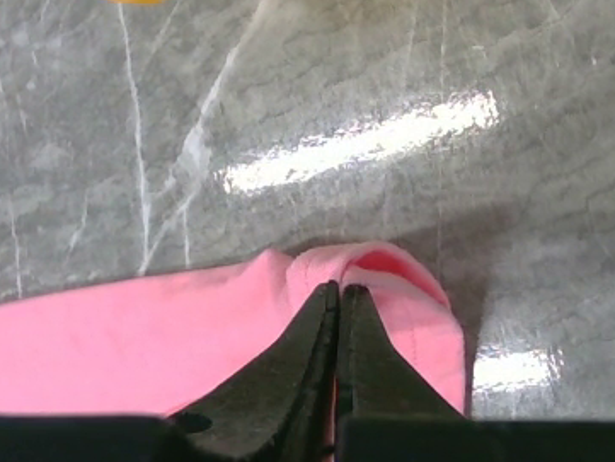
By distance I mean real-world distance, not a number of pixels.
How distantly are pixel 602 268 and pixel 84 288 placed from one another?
20.5 cm

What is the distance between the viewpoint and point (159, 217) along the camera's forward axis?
0.845 ft

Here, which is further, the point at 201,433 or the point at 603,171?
the point at 603,171

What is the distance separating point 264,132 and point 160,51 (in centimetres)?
5.1

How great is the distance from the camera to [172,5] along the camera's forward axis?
0.773 ft

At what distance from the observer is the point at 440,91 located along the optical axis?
0.19 m

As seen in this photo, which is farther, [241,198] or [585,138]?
[241,198]

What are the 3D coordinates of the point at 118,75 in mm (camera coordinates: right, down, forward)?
(-70, -58, 255)

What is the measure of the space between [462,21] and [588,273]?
7.9 cm

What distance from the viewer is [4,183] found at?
300 mm

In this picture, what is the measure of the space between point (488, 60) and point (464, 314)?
0.07 meters

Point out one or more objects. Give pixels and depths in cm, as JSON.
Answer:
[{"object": "pink t-shirt", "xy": [65, 343], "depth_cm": 29.7}]

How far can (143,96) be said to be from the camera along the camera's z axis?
0.821ft

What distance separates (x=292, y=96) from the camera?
8.57 inches

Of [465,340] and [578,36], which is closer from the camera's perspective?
[578,36]

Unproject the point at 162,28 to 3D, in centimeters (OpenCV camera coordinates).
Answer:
(-5.1, -7.2, 24.0)

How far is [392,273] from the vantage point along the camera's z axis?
18.5cm

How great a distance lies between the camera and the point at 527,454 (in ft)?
0.10
